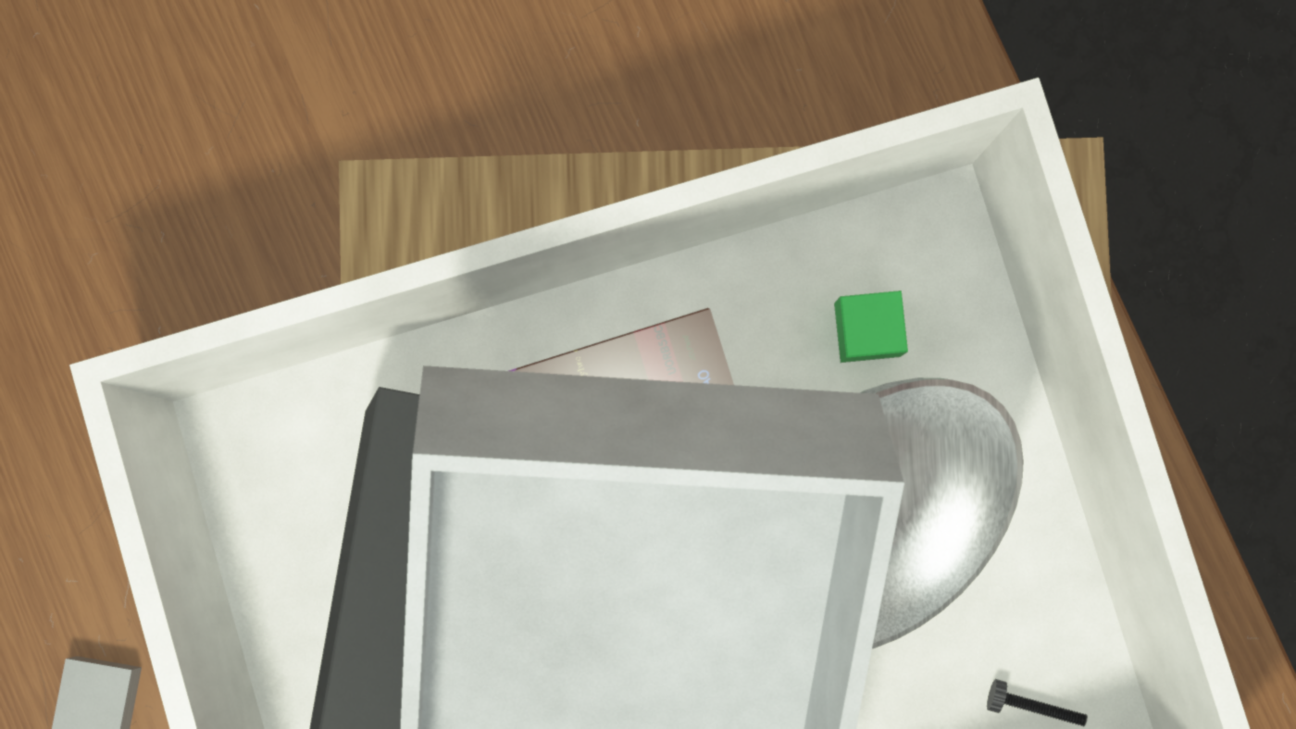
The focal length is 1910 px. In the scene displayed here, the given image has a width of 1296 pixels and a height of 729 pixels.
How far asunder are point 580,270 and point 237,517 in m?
0.192

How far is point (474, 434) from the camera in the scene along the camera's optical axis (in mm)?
629

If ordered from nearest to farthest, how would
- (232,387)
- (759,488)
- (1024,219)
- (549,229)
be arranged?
(759,488)
(549,229)
(1024,219)
(232,387)

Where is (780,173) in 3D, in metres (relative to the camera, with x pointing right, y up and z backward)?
(0.053, 0.076, -0.760)

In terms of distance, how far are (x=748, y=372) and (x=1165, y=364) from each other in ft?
3.093

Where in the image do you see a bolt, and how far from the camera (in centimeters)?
[1030, 705], 84.8 centimeters

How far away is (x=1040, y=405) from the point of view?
86.9 cm

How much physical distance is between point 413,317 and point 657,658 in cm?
19.9

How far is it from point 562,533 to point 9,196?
13.64 inches

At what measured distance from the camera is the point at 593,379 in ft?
2.192

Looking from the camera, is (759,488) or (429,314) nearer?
(759,488)

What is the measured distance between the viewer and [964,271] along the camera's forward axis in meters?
0.874

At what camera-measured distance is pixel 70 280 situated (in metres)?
0.875

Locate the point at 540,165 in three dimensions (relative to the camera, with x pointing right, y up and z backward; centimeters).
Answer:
(-5.0, 9.2, -88.0)

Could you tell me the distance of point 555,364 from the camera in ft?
2.511

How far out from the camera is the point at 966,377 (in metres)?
0.870

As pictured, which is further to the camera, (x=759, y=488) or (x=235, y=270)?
(x=235, y=270)

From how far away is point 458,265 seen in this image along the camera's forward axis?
2.480 feet
